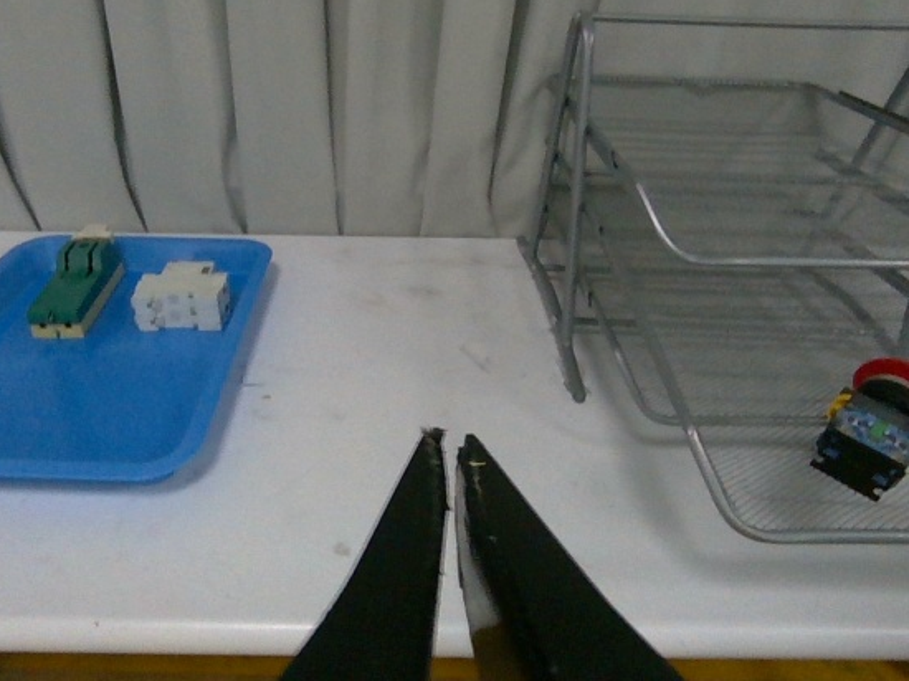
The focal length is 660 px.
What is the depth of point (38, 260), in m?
0.675
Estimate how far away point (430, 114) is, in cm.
68.1
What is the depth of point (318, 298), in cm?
65.0
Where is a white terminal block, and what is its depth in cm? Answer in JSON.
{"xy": [187, 296], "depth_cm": 57.8}
